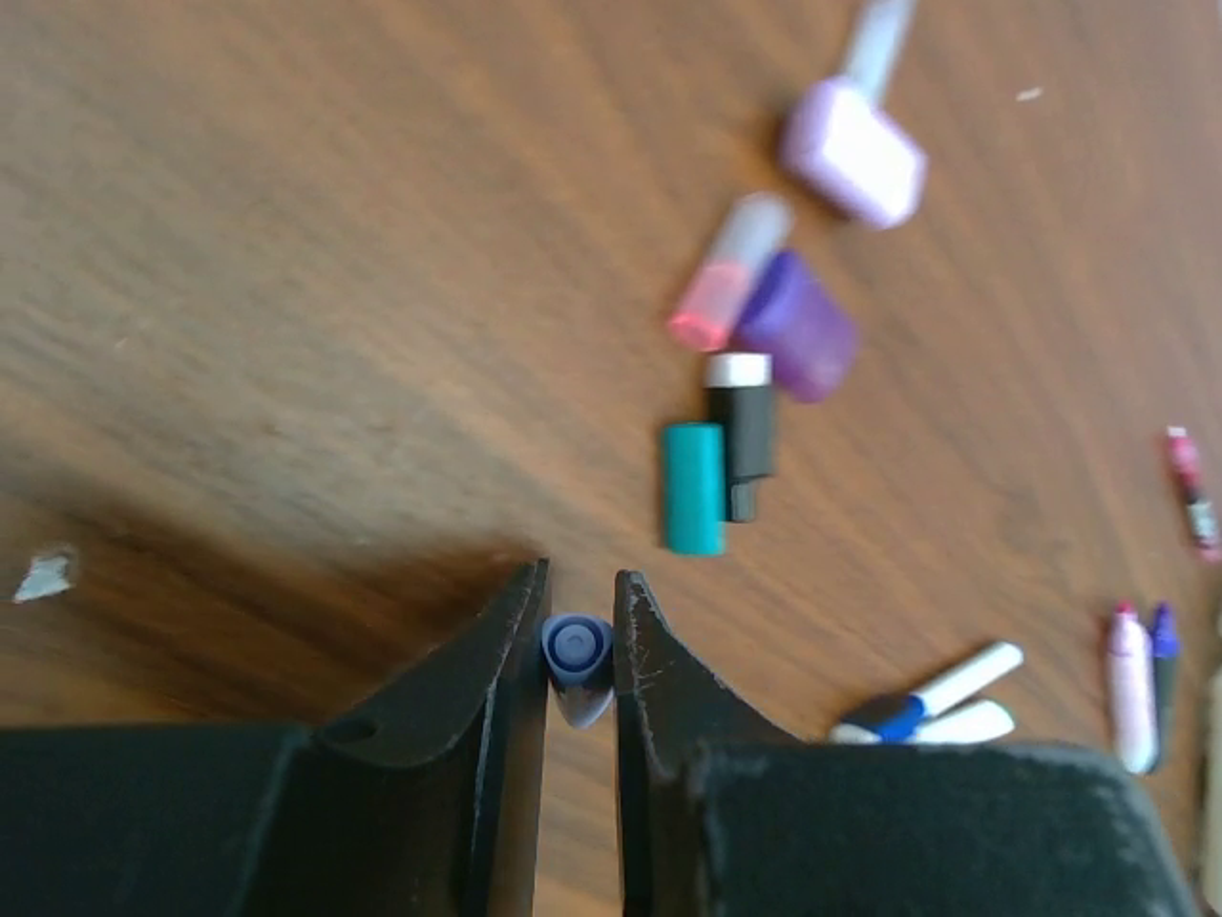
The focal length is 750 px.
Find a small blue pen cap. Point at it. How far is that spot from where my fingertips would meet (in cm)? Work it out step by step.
Where the fingertips would meet: at (581, 588), depth ≈ 14.8 cm
Small blue pen cap: at (694, 447), depth ≈ 17.0 cm
Forward = object depth − fingertip depth = 17.0 − 14.8 = 2.2 cm
Right of the fingertips ≈ 2.4 cm
Down from the fingertips ≈ -2.8 cm
Distance = √(forward² + right² + down²) = √(2.2² + 2.4² + (-2.8)²) = 4.3 cm
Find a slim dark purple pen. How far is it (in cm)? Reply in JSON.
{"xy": [1165, 644], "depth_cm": 38.5}
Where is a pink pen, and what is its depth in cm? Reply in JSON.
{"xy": [1131, 673], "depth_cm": 36.3}
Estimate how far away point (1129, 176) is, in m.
0.334
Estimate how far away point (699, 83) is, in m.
0.173
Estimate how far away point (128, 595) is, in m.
0.112
